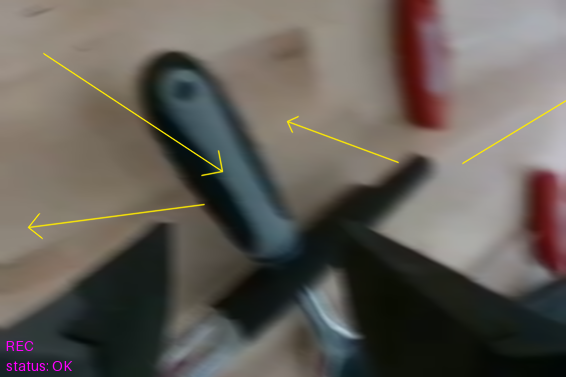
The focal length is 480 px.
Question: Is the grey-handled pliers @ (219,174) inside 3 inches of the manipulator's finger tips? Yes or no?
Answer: yes

